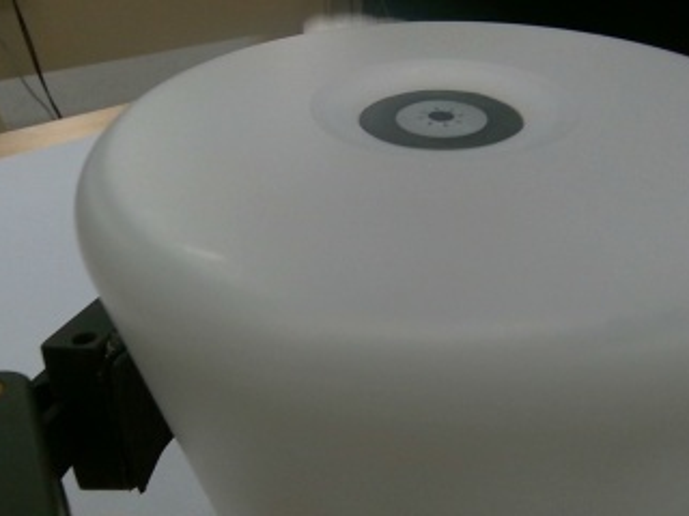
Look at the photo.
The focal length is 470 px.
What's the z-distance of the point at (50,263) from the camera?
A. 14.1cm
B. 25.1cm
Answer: B. 25.1cm
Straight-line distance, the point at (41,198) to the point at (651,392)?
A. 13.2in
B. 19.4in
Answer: A. 13.2in
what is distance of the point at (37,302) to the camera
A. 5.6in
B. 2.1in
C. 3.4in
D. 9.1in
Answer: D. 9.1in
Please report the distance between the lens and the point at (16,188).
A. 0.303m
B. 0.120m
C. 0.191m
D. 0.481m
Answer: A. 0.303m
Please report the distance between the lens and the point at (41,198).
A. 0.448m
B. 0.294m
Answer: B. 0.294m
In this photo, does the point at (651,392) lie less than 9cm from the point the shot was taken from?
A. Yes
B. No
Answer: A. Yes
